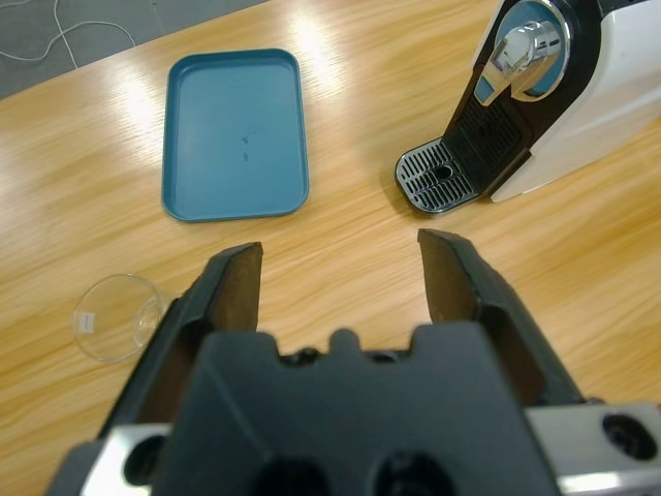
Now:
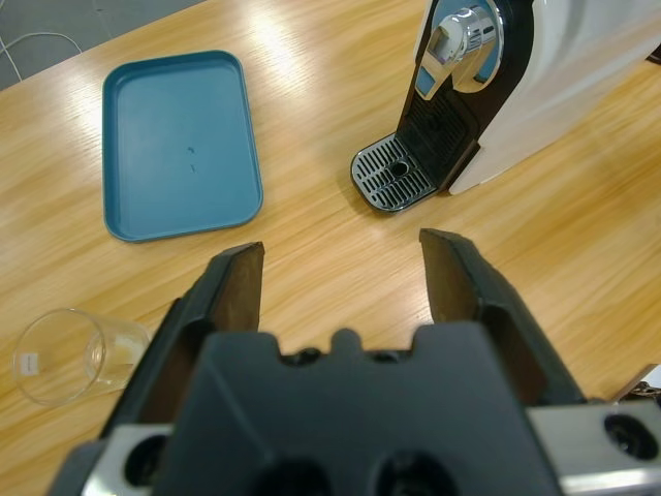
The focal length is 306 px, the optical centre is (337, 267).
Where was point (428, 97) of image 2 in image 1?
[486, 104]
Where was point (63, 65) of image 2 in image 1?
[131, 51]
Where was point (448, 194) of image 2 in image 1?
[490, 201]
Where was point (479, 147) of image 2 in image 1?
[530, 155]
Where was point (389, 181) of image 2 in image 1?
[433, 183]
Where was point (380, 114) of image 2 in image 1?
[427, 119]
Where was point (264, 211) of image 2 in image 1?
[309, 203]
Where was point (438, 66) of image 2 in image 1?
[498, 75]
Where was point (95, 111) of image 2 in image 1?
[159, 97]
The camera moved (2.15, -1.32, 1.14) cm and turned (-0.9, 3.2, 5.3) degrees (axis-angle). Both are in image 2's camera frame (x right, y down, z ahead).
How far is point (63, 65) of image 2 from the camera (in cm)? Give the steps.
In image 1: (131, 51)
Lens distortion: too large to triangulate
Depth ≈ 37.8 cm
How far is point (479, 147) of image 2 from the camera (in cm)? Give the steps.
In image 1: (530, 155)
Lens distortion: small
Without the rotation = (530, 155) rotated by (0.9, -3.2, -5.3) degrees = (497, 137)
Parallax in x = 497 - 479 = 18 px
Pixels from centre = 497 - 337 = 160 px
Depth = (focal length * move right - pixels from centre * move ahead) / parallax = (306 * 2.15 - 160 * 1.14) / 18 = (657.9 - 182.4) / 18 = 475.5 / 18 = 26.4 cm
